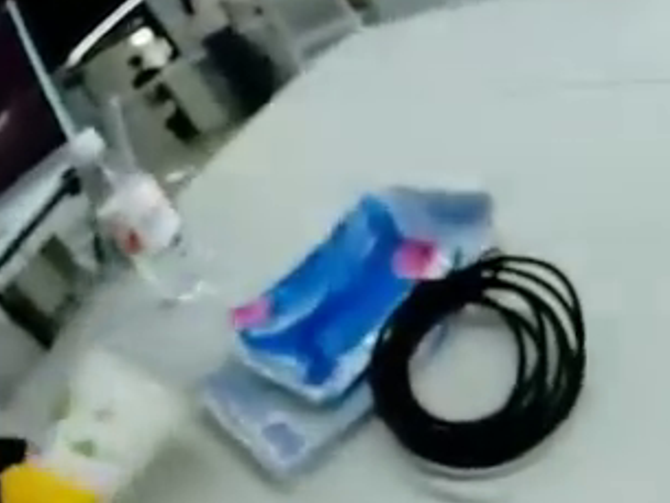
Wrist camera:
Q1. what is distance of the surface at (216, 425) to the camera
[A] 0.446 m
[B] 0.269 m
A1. B

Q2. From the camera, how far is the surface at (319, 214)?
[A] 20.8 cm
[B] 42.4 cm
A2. B

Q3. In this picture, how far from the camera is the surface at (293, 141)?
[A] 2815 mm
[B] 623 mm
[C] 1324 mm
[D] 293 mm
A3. B

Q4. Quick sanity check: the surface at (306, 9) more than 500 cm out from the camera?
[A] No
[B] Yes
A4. A

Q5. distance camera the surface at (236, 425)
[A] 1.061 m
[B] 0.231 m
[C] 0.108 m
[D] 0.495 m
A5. B

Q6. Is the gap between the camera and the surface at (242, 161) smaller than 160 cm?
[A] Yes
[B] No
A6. A

